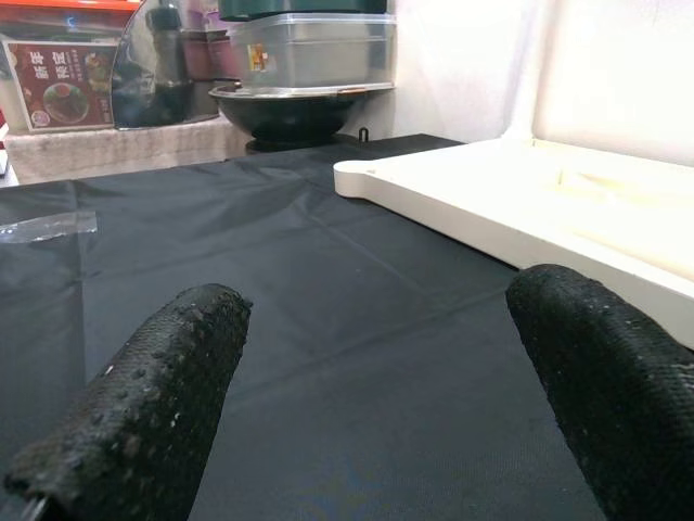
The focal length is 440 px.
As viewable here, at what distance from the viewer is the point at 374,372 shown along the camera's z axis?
26.0cm

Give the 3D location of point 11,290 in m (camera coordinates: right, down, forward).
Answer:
(-0.271, 0.027, 0.347)

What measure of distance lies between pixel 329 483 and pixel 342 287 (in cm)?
17.9

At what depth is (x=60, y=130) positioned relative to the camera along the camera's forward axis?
101.9 centimetres

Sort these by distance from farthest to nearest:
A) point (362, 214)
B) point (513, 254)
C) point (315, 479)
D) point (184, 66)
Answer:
point (184, 66), point (362, 214), point (513, 254), point (315, 479)

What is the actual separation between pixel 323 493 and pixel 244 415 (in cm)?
6.4

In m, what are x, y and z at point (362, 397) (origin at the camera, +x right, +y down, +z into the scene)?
(0.007, 0.078, 0.241)

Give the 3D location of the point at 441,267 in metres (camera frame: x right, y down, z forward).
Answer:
(0.081, 0.009, 0.388)

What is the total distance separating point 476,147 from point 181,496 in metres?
0.670

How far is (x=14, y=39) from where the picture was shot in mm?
927

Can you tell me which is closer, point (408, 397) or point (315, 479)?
point (315, 479)

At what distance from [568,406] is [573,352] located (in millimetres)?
11

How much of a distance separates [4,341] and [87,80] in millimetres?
938

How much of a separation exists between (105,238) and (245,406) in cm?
30.4

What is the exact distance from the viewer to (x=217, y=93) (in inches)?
37.24

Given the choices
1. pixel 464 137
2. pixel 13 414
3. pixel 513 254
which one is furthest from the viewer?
pixel 464 137

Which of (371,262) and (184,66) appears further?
(184,66)

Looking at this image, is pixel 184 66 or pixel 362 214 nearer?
pixel 362 214

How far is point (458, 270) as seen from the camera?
1.252ft

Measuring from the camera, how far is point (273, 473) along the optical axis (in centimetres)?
19.7

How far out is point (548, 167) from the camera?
1.996 ft

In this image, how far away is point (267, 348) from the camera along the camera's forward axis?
0.280 meters

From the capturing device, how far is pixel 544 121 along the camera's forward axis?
72.1cm
